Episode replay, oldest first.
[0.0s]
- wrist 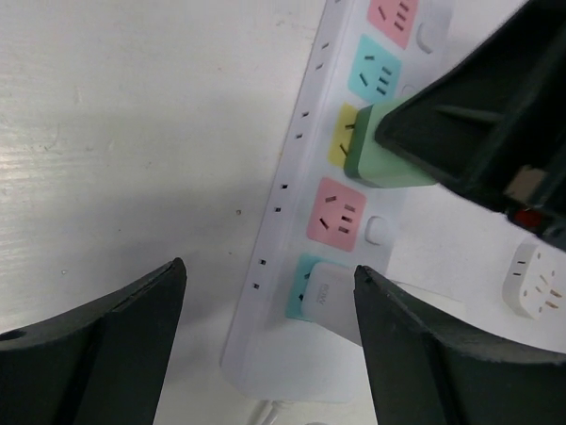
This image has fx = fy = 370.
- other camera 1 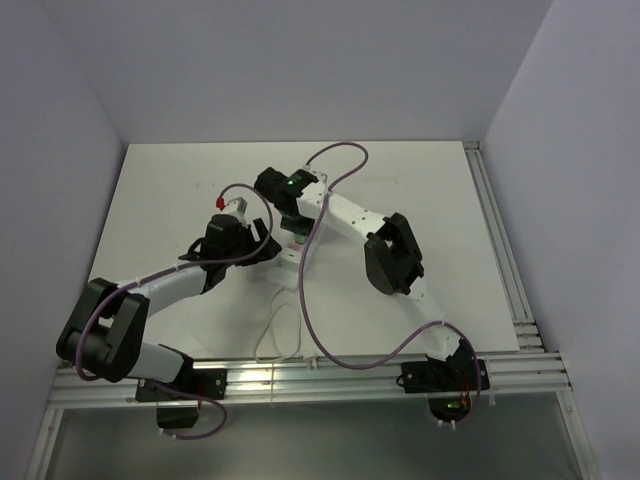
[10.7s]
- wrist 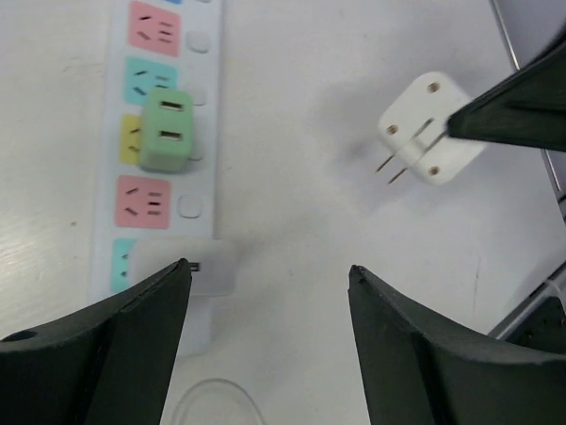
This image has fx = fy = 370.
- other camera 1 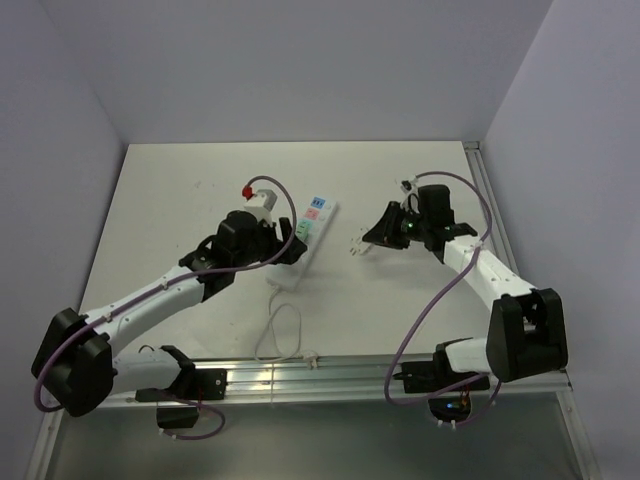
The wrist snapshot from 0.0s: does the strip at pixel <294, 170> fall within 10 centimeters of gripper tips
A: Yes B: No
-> A
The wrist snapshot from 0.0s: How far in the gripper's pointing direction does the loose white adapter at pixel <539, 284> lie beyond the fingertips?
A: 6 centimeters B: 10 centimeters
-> B
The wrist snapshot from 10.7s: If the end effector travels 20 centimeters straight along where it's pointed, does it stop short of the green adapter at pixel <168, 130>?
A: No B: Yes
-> A
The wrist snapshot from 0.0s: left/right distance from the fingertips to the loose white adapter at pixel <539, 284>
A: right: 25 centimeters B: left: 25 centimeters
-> A
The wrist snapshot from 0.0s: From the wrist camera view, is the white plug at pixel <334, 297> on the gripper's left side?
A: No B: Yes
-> A
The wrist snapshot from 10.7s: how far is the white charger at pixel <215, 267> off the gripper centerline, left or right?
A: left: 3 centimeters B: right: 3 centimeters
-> A
